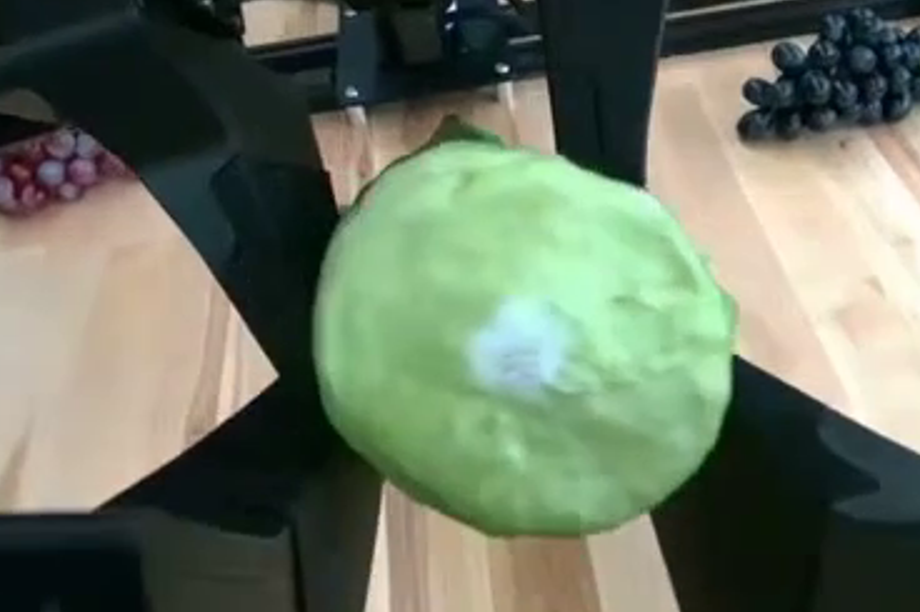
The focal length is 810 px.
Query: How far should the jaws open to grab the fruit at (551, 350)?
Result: around 4.0 centimeters
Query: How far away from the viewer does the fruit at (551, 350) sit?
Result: around 7.0 centimeters
